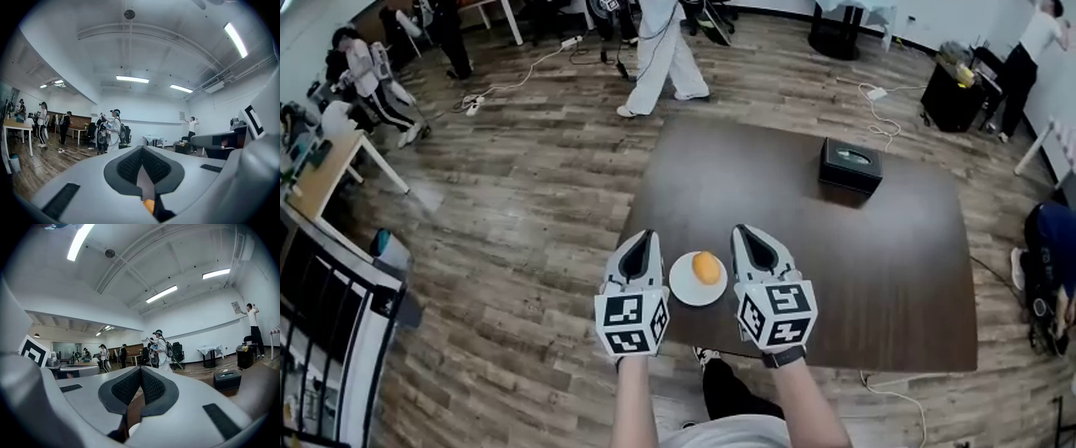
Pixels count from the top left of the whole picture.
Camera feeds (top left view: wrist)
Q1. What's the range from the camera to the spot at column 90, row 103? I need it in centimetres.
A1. 339.9 centimetres

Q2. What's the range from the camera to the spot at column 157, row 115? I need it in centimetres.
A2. 371.7 centimetres

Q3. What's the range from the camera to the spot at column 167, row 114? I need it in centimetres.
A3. 379.8 centimetres

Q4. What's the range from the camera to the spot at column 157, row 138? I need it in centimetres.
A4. 267.8 centimetres

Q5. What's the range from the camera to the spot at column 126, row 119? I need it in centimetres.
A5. 346.6 centimetres

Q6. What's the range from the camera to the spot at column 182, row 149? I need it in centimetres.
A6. 237.4 centimetres

